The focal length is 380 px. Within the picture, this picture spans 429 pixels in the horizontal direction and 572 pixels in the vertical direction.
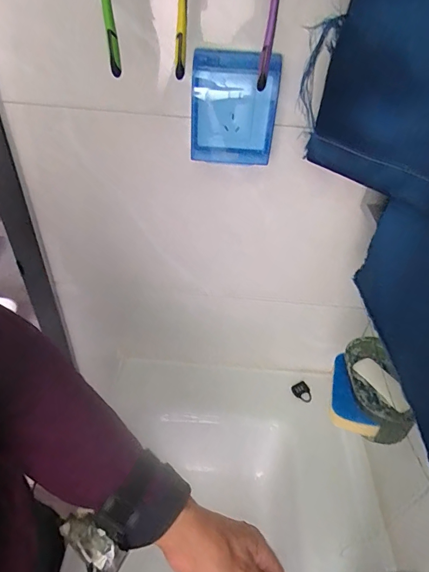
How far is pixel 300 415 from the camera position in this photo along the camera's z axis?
0.737m

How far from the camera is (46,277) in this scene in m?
0.678

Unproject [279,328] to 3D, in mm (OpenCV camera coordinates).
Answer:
(128, 84, 737)

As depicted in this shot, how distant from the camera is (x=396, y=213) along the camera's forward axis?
1.315 feet

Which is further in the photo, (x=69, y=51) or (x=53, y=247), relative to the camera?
(x=53, y=247)

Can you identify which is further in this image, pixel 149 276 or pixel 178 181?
pixel 149 276

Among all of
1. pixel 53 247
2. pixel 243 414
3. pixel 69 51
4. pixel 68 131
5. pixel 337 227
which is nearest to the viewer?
pixel 69 51

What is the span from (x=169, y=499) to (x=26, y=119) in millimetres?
499

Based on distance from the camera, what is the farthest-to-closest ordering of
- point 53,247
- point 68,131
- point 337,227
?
point 53,247 > point 337,227 > point 68,131

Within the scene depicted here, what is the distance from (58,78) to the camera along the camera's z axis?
1.561ft

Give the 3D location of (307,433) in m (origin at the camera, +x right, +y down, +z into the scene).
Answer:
(0.175, 0.279, 0.710)

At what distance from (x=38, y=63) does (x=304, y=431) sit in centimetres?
72.1

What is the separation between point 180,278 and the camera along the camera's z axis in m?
0.669

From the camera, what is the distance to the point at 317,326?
72.8 cm

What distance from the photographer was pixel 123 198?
1.870 ft

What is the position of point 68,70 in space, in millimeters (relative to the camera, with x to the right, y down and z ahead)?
(-182, -269, 469)

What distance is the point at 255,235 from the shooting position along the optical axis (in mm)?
604

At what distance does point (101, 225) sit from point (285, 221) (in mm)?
293

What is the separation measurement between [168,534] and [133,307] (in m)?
0.417

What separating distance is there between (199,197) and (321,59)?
0.809 ft

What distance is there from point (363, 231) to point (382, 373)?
8.13 inches

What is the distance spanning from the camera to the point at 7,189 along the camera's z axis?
1.882 ft

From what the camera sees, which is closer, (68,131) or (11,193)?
(68,131)
